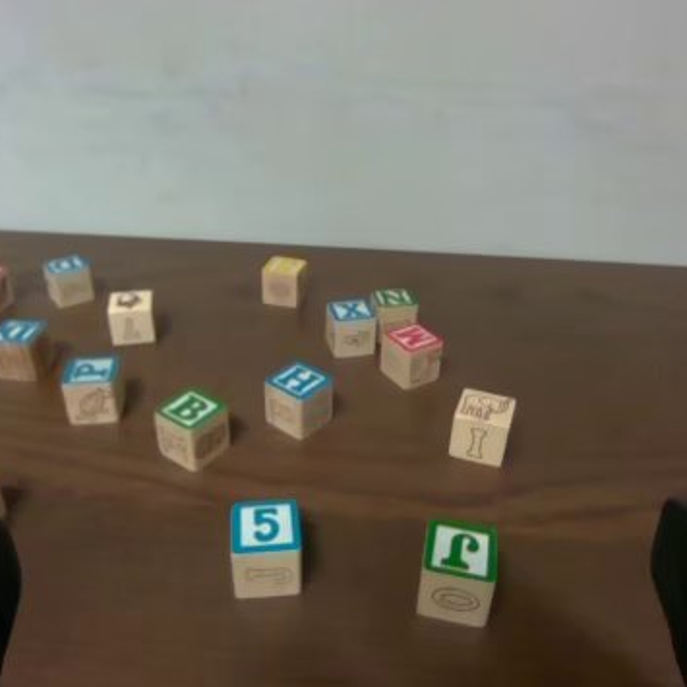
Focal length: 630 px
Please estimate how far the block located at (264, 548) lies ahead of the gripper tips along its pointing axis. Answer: Approx. 132mm
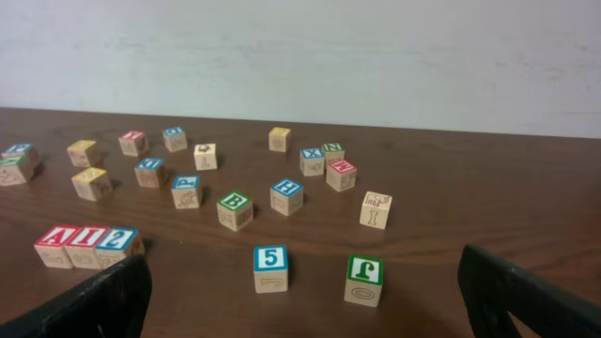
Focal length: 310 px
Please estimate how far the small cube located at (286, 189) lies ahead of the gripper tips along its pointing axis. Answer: Approx. 251mm
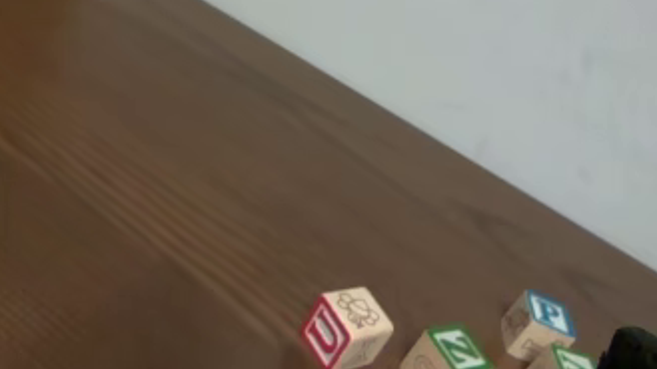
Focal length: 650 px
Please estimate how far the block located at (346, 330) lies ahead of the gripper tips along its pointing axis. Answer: Approx. 173mm
